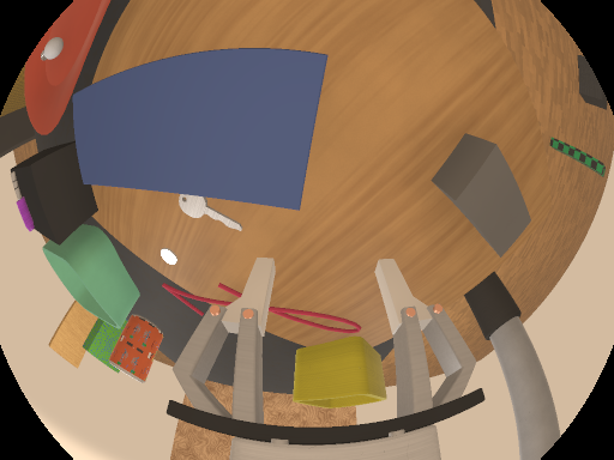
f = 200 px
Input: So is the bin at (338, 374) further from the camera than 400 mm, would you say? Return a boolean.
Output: false
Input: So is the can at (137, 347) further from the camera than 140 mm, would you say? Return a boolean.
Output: true
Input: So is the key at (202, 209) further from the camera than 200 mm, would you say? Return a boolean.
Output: false
